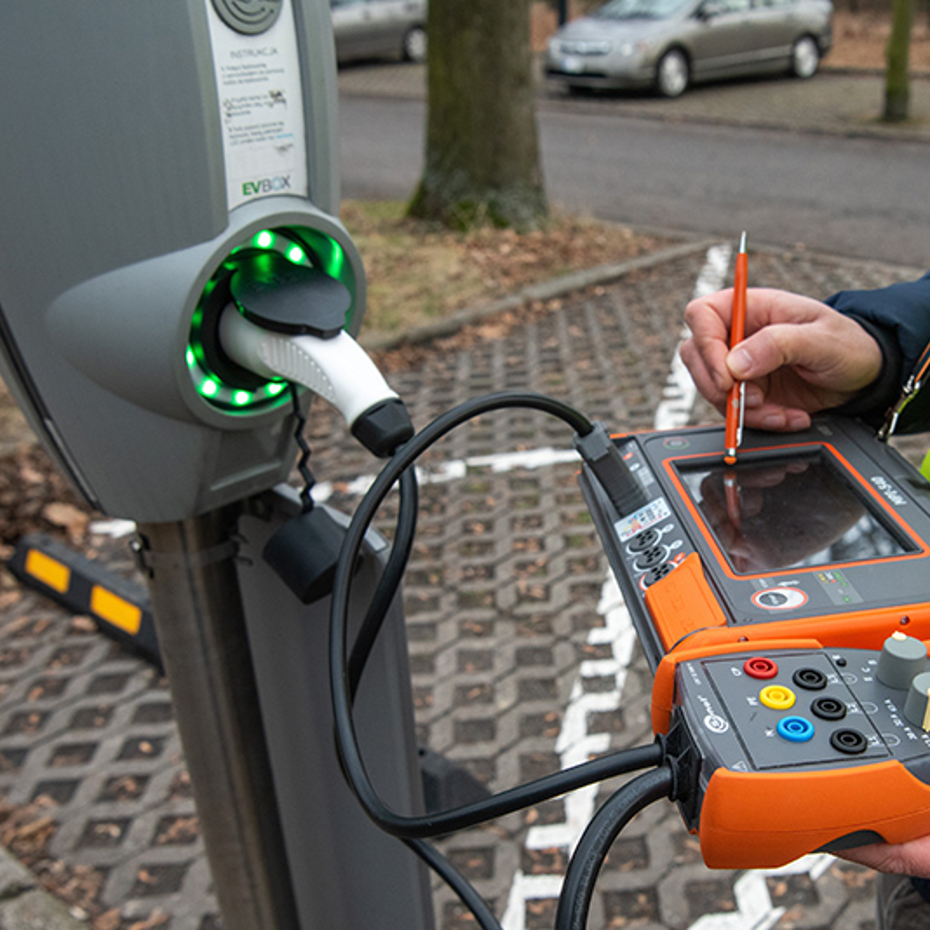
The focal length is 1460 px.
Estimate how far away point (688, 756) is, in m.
0.674
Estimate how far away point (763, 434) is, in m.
0.951
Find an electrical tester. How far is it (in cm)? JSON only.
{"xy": [798, 544], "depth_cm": 83.5}
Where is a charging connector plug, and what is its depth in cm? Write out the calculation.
Location: (310, 345)
Opposite edges: (235, 269), (404, 441)
Apparent size = sqrt((404 - 235)^2 + (441 - 269)^2) = 241 px
True size: about 13.0 cm
Distance from the camera = focal length * true size / apparent size = 1460 * 13.0 / 241 = 78.8 cm
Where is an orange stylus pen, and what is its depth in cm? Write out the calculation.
Location: (734, 340)
Opposite edges: (732, 464), (744, 234)
Apparent size = sqrt((744 - 732)^2 + (464 - 234)^2) = 230 px
True size: about 14.5 cm
Distance from the camera = focal length * true size / apparent size = 1460 * 14.5 / 230 = 92.0 cm
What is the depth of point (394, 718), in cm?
91.9
